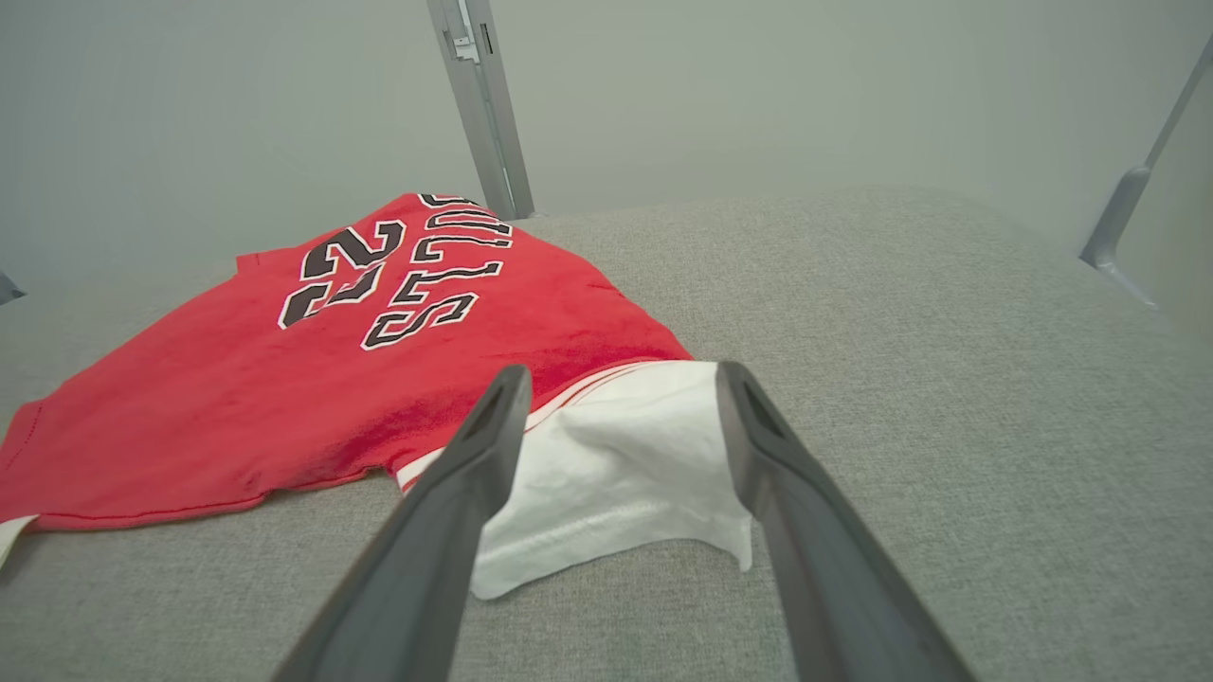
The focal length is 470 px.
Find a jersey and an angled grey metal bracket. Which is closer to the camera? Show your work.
Jersey: at (309, 377), depth ≈ 25.3 cm
Angled grey metal bracket: at (465, 26), depth ≈ 53.1 cm
Comparison: 25.3 < 53.1
Answer: jersey
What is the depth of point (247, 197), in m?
0.648
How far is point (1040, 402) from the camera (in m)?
0.208
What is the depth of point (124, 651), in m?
0.166
